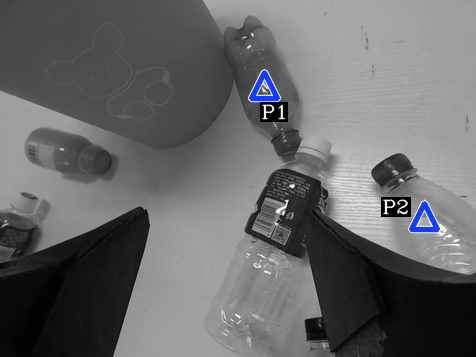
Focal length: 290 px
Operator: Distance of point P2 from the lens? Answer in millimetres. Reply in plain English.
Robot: Depth: 261 millimetres.
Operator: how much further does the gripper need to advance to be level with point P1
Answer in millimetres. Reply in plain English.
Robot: Point P1 is 203 millimetres ahead.
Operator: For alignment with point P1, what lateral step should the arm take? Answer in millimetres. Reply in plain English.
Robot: Something like 33 millimetres right.
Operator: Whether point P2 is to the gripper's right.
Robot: yes
